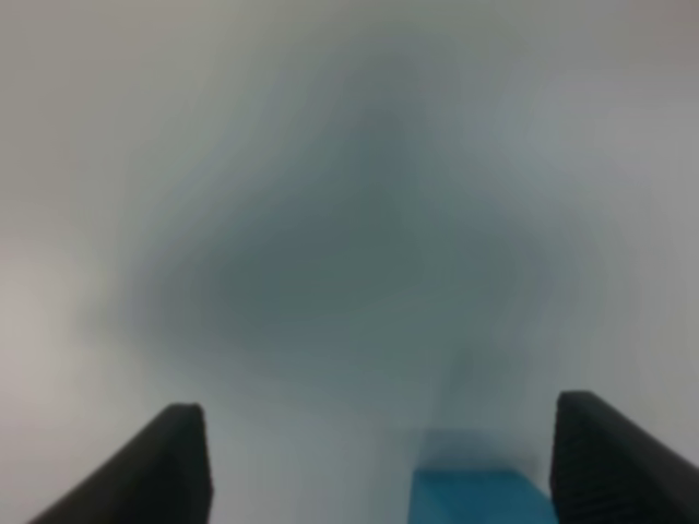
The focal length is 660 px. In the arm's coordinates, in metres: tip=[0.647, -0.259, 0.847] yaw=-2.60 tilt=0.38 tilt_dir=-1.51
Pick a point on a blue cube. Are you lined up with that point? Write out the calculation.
Blue cube: pixel (481, 497)
Going straight down, the gripper lands at: (314, 352)
Error right in the picture ≈ 0.051 m
Error up in the picture ≈ -0.045 m
Picture right, in the arm's axes = (cos(yaw), sin(yaw)) = (cos(-2.60), sin(-2.60)) = (-0.857, -0.516)
Picture up, in the arm's axes = (-sin(yaw), cos(yaw)) = (0.516, -0.857)
Move = error right × picture right + error up × picture up = 0.051 × (-0.857, -0.516) + (-0.045) × (0.516, -0.857) = (-0.067, 0.012) m
Target = tip + move = (0.647, -0.259) + (-0.067, 0.012) = (0.580, -0.247) m
Distance to move = √((-0.067)² + 0.012²) = 0.068 m
Lined up (within 0.02 m)? 0.068 ≥ 0.02, so no
